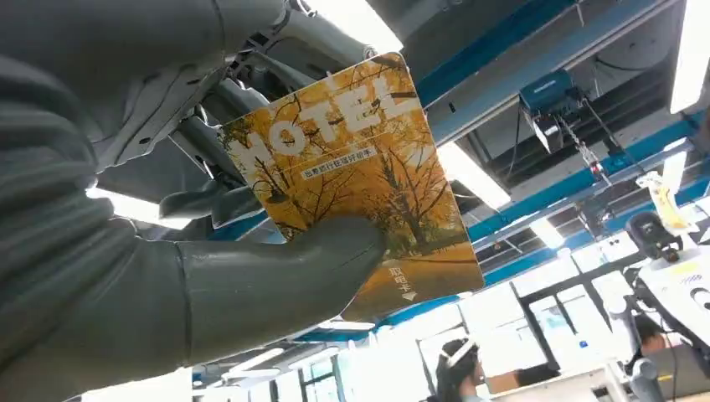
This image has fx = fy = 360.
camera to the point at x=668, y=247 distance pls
1.63 m
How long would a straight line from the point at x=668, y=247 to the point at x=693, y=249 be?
0.09 m
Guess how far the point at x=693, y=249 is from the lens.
1.54 m
